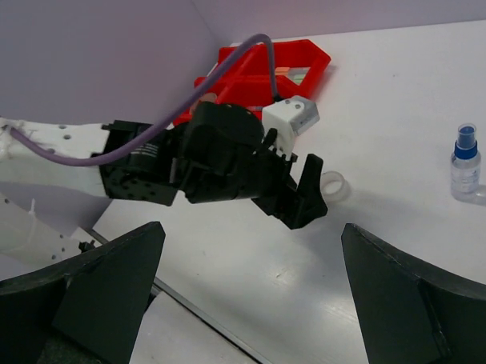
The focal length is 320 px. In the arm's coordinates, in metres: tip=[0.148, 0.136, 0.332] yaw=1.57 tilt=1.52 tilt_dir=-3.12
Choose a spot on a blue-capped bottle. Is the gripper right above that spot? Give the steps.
Blue-capped bottle: at (465, 172)
Where the gripper would land: (383, 345)
Error right in the image ~ 0.145 m
Error up in the image ~ 0.167 m
Image right, in the arm's axes = (cos(yaw), sin(yaw)) = (cos(1.57), sin(1.57)) = (0.001, 1.000)
Image up, in the arm's axes = (-sin(yaw), cos(yaw)) = (-1.000, 0.001)
Move = error right * image right + error up * image up = 0.145 * (0.001, 1.000) + 0.167 * (-1.000, 0.001) = (-0.167, 0.145) m
Goal = tip + move = (0.148, 0.136) + (-0.167, 0.145) = (-0.019, 0.281) m
Length of the move = sqrt((-0.167)**2 + 0.145**2) = 0.221 m
Lined up (within 0.02 m)? 0.221 >= 0.02, so no
